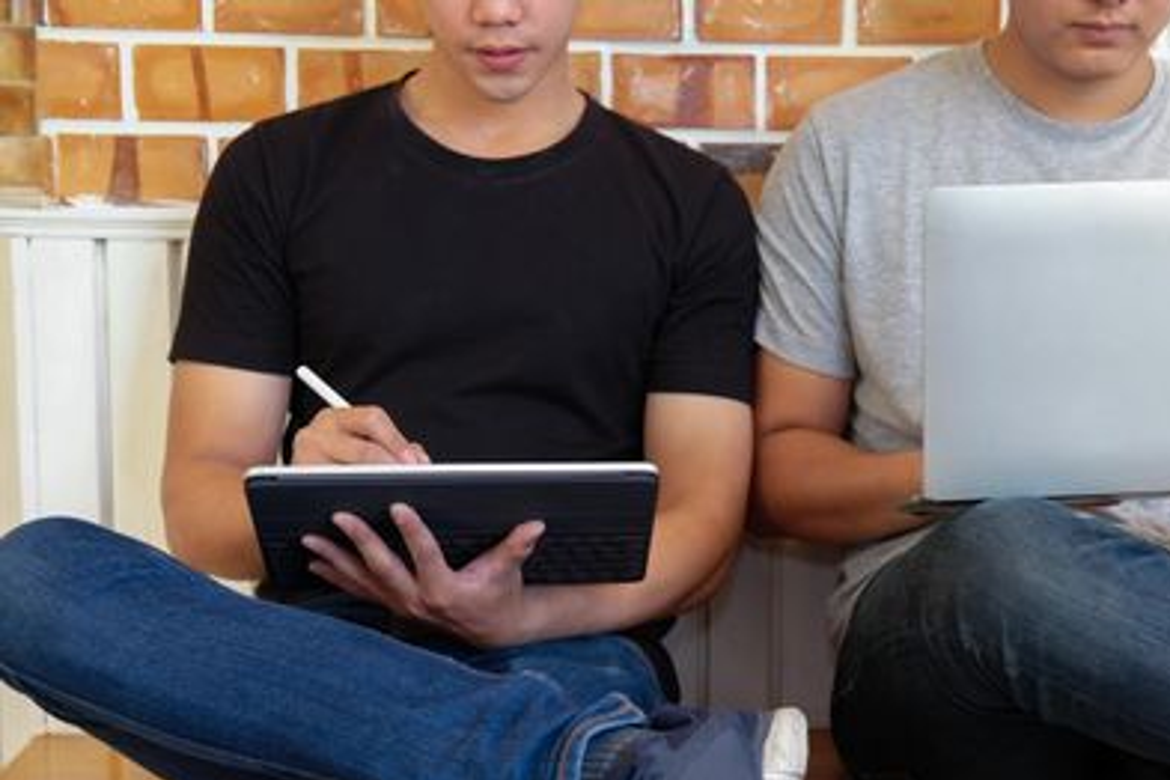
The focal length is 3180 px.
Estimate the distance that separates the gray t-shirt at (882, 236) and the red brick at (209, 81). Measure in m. 0.64
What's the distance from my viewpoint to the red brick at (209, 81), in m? 2.86
